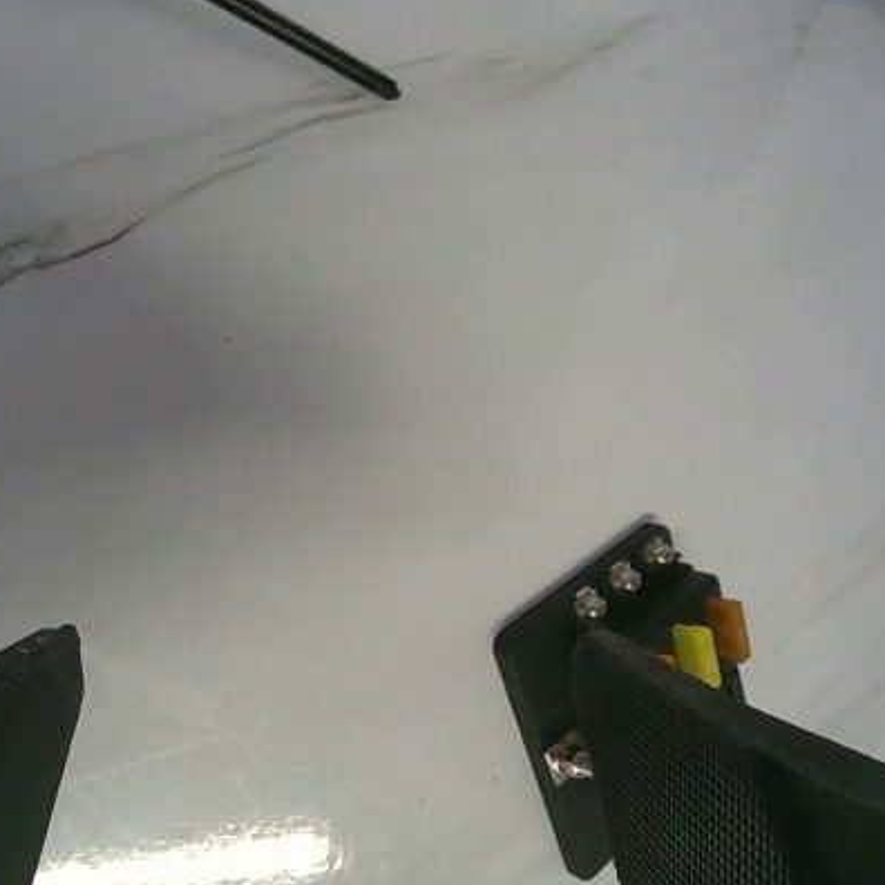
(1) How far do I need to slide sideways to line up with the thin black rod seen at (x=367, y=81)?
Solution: Close to 1.5 centimeters right.
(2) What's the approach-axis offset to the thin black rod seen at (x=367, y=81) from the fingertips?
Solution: I'd say 11.5 centimeters.
